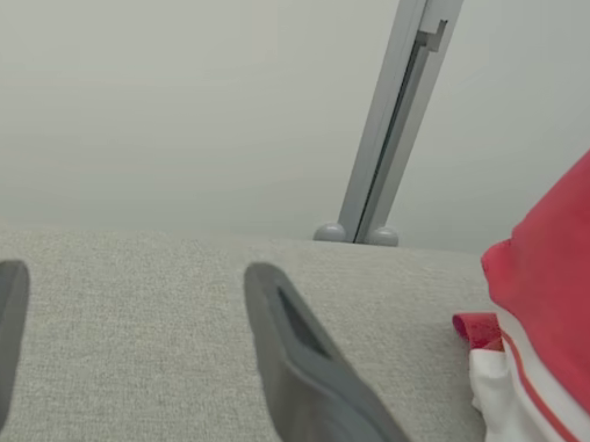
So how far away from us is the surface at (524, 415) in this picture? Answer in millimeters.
Looks like 254 mm.
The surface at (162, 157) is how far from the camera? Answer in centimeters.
It's roughly 69.6 cm from the lens.
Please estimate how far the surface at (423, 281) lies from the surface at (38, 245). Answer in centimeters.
Just about 27.0 cm.
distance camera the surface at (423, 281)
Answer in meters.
I'd say 0.427 m.
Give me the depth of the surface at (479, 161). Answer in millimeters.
About 789 mm.
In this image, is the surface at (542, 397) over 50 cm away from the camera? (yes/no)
no
